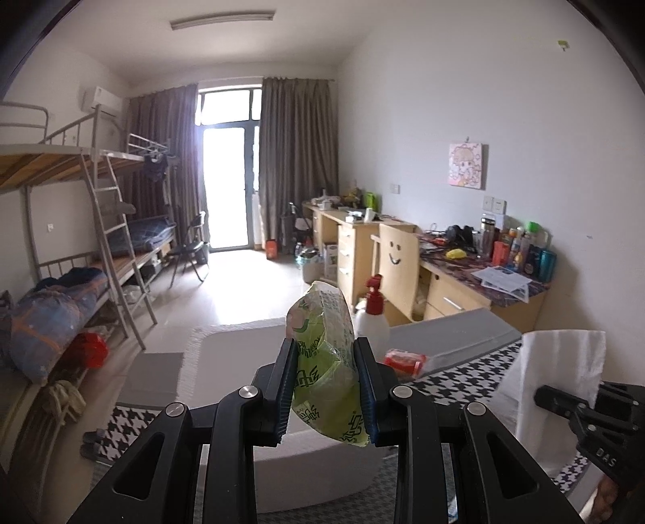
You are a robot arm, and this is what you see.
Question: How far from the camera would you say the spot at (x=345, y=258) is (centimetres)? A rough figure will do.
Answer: It's roughly 209 centimetres from the lens.

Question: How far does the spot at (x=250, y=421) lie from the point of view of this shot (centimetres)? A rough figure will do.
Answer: It's about 7 centimetres away.

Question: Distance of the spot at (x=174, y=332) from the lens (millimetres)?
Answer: Approximately 1710 millimetres.

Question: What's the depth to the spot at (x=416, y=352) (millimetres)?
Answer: About 475 millimetres from the camera.

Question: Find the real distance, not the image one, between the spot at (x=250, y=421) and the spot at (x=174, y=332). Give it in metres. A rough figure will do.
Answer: ~2.06 metres

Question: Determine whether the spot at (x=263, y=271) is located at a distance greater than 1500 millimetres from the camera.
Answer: yes

